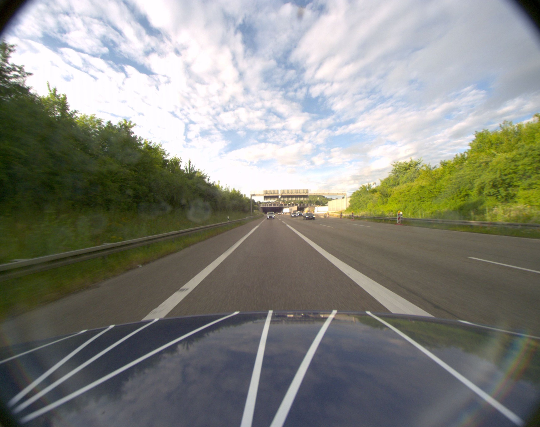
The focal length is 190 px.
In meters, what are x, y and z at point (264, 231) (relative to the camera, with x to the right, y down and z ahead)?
(-0.56, 1.41, 16.75)

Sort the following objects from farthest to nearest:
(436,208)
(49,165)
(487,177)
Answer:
(436,208)
(487,177)
(49,165)

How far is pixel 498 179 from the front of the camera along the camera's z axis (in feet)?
54.7

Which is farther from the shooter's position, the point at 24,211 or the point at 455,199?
the point at 455,199

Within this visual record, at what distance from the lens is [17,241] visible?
239 inches

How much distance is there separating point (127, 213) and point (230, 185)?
40749mm

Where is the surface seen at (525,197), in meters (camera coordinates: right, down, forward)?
(19.62, -1.39, 14.61)

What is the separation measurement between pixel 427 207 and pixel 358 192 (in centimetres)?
2923

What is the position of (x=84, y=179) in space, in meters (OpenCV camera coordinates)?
(-9.73, -1.86, 9.87)

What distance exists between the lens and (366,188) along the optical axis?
47514mm

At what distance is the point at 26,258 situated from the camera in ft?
16.9

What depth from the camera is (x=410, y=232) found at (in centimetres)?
1353

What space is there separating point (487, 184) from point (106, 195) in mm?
30063

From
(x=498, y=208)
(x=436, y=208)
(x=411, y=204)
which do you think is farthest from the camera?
(x=411, y=204)

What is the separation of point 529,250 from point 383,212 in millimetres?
22152

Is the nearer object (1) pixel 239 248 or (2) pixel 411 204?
(1) pixel 239 248

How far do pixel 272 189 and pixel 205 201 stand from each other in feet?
118

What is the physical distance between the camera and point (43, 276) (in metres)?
3.91

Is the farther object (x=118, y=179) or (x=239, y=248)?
(x=118, y=179)

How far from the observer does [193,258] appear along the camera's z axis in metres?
7.43

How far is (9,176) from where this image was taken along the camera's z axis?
20.4 ft

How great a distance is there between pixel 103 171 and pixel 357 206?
4816 cm

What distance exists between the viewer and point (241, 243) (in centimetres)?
1079
